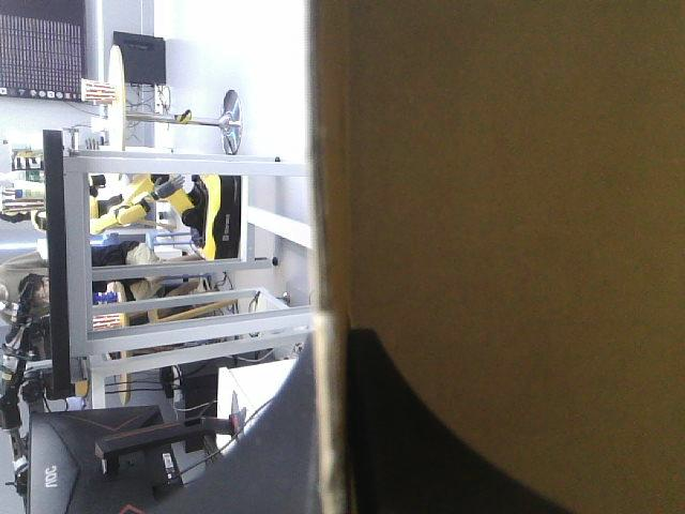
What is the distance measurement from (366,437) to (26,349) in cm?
257.0

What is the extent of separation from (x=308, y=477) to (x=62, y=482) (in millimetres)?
1915

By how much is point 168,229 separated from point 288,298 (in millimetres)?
1767

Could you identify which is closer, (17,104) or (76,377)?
(76,377)

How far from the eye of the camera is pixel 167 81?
19.069ft

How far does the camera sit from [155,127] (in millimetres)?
5281

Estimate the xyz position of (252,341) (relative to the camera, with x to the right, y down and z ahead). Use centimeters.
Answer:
(-42.9, 54.8, 262.8)

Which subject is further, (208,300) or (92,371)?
(208,300)

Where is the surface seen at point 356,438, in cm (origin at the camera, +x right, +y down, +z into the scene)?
(0.3, 3.4, 8.6)

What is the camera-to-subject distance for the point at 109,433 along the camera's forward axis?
1834 millimetres

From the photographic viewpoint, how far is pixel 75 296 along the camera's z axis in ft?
6.012

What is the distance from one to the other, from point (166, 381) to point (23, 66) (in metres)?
3.960

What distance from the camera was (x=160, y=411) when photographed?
2.041m

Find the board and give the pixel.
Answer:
[503, 214]

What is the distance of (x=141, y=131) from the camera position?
5.217 metres

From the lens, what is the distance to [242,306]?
399.1cm

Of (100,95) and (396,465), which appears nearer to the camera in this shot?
(396,465)

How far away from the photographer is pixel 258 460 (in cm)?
6.9
